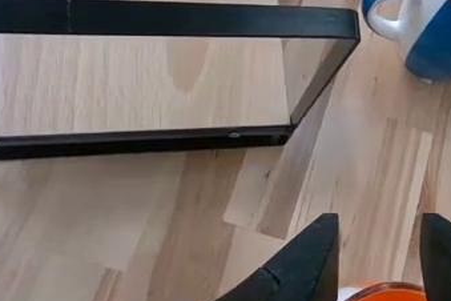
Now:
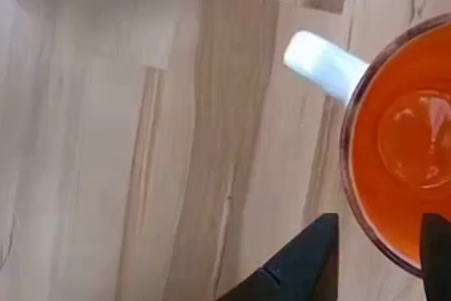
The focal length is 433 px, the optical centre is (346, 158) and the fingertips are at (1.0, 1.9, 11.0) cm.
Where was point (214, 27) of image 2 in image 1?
[177, 238]
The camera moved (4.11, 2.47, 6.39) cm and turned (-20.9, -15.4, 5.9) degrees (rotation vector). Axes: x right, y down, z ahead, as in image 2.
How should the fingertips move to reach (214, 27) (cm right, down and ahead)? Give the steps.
Match in image 1: (177, 238)
Lens distortion: small
Without the rotation = (177, 238) rotated by (20.9, 15.4, -5.9) degrees = (303, 88)
Shift in x = 303 - 214 = 89 px
Pixels from centre = 303 - 346 = -43 px
Depth = (focal length * move right - pixels from centre * move ahead) / shift = (433 * 4.11 - (-43) * 6.39) / 89 = (1779.63 - (-274.77)) / 89 = 2054.4 / 89 = 23.1 cm
Right of the camera = (x - centre x) * depth / focal length = (214 - 346) * 23.1 / 433 = -7.0 cm
Down from the camera = (y - centre y) * depth / focal length = (27 - 158) * 23.1 / 433 = -7.0 cm
From the fingertips = (right, down, depth) - fingertips = (-7.0, -7.0, 23.1) - (1.0, 1.9, 11.0) = (-8.0, -8.9, 12.1) cm
Is that point where the fingertips would close? no
